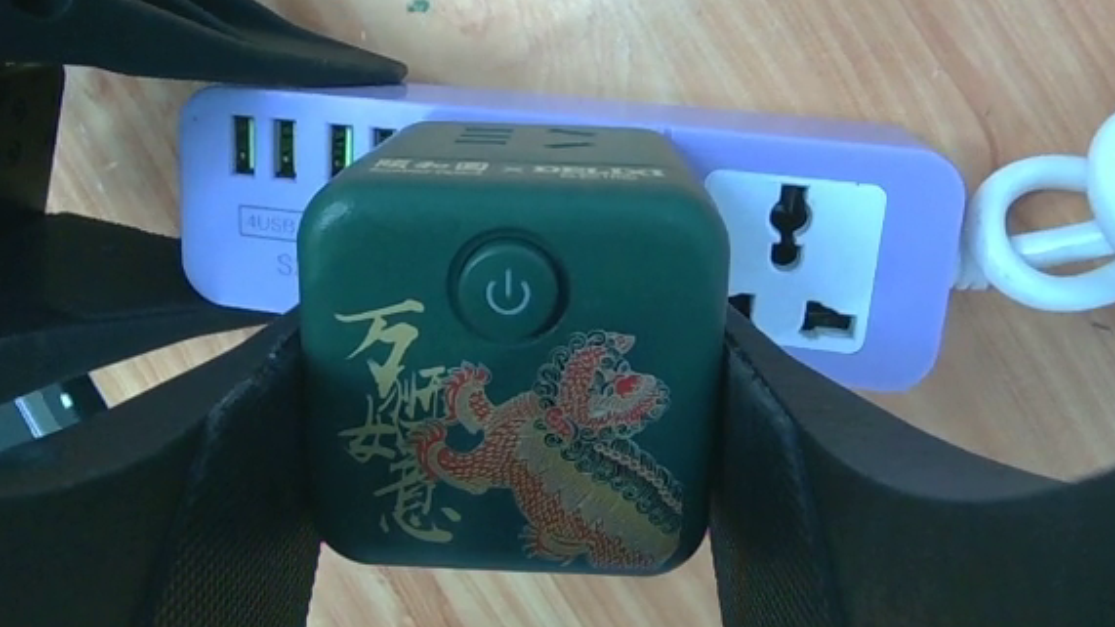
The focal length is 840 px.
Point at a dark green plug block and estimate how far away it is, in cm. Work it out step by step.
Position in the image: (512, 249)
Endpoints: (302, 341), (721, 354)
Span in pixels = sqrt((721 - 302)^2 + (354 - 341)^2) = 419 px
Real span ≈ 5.4 cm
Depth = focal length * real span / span in pixels = 840 * 5.4 / 419 = 10.8 cm
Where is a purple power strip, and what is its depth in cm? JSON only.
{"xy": [272, 139], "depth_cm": 17.4}
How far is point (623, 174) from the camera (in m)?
0.111
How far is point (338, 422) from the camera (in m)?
0.109
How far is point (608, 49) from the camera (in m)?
0.201
